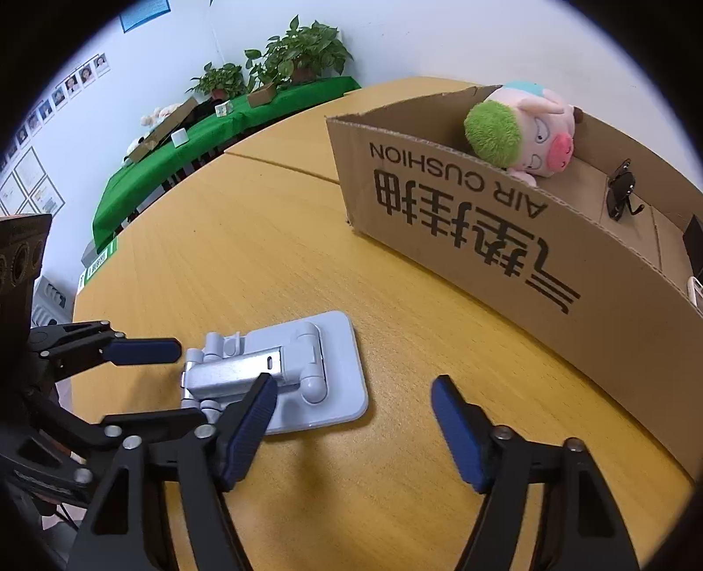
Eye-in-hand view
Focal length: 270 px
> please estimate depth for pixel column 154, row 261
approx. 10.3 in
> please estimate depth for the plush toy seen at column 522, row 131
approx. 6.5 in
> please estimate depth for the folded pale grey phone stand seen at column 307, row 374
approx. 5.0 in
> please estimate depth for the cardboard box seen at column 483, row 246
approx. 4.9 in
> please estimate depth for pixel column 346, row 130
approx. 5.3 in
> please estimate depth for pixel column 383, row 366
approx. 5.8 in
